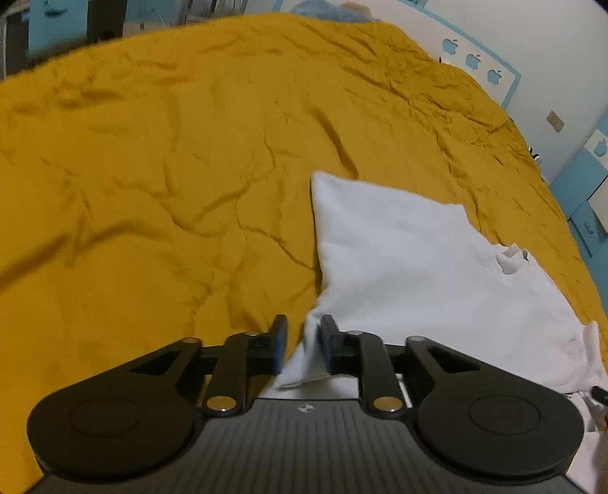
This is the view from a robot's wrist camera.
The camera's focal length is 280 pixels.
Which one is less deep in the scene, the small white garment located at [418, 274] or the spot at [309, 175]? small white garment located at [418, 274]
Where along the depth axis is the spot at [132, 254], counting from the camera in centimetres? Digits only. 16.7
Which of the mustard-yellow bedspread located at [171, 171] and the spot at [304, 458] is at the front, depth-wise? spot at [304, 458]
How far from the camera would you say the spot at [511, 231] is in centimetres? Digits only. 41.3
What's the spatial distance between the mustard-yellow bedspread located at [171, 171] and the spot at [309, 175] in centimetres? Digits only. 14.4
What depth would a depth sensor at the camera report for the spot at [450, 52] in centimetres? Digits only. 119.2
